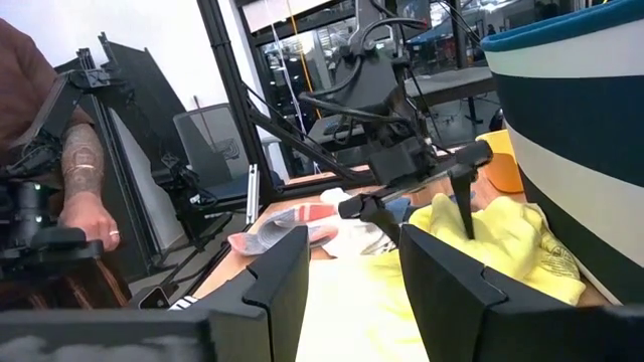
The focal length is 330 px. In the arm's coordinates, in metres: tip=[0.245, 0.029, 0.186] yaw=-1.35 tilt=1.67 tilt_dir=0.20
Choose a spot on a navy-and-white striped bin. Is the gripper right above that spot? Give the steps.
Navy-and-white striped bin: at (567, 60)
Going straight down, the gripper lands: below the picture
Gap right in the picture ≈ 0.145 m
Gap up in the picture ≈ 0.107 m
Picture right, in the arm's axes = (cos(yaw), sin(yaw)) = (cos(-1.35), sin(-1.35)) = (0.219, -0.976)
Picture up, in the arm's axes = (-sin(yaw), cos(yaw)) = (0.976, 0.219)
Move = gap right × picture right + gap up × picture up = 0.145 × (0.219, -0.976) + 0.107 × (0.976, 0.219) = (0.136, -0.118) m
Goal = tip + move = (0.245, 0.029) + (0.136, -0.118) = (0.381, -0.089) m
Distance to move = √(0.136² + (-0.118)²) = 0.180 m
Lined up (within 0.02 m)? 0.180 ≥ 0.02, so no
